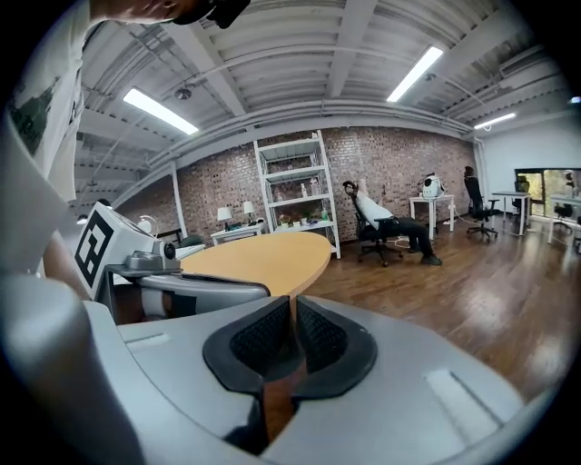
| measured depth of the person @ (386, 222) | 1.48 m |
| depth at the spot at pixel (226, 185) | 2.53 m |
| the spot at pixel (410, 288) distance to camera | 1.02 m |
